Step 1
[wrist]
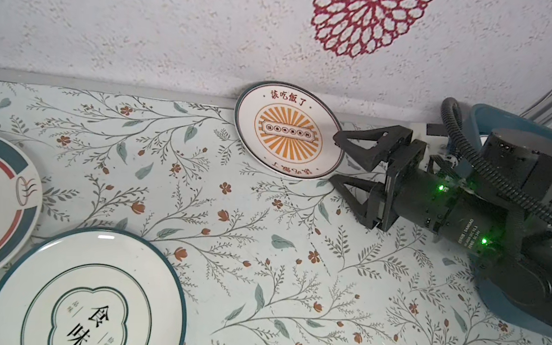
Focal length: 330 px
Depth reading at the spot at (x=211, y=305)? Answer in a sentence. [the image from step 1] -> That's 34.5cm.
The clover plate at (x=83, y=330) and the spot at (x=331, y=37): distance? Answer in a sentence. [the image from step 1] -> It comes to 48.9cm.
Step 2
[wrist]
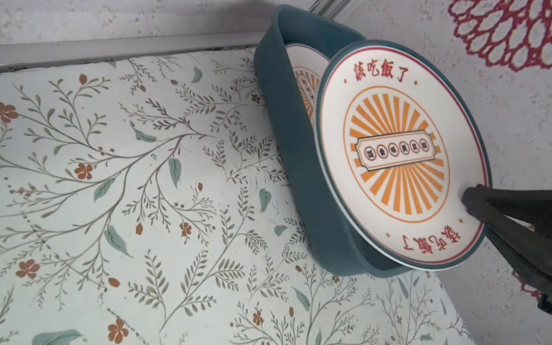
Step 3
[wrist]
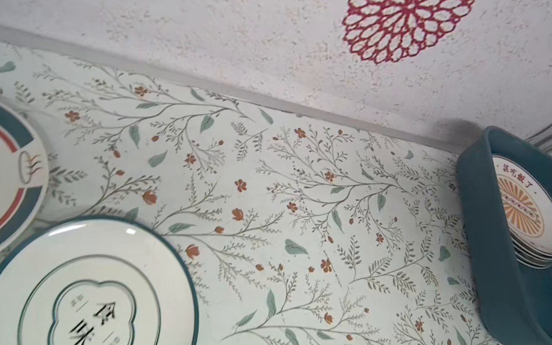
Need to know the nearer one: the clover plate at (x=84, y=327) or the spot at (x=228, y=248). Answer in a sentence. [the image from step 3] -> The clover plate at (x=84, y=327) sits closer.
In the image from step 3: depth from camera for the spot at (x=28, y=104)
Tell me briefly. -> 34.0cm from the camera.
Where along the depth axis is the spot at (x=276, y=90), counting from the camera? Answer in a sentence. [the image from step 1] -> It's about 56.3cm away.
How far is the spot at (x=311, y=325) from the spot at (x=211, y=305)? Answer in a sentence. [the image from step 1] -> That's roughly 11.9cm.
